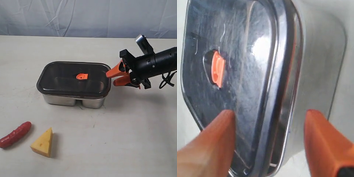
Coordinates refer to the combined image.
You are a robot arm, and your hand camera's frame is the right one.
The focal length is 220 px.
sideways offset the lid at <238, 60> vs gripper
Close to 0.9 inches left.
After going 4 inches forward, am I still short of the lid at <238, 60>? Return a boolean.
false
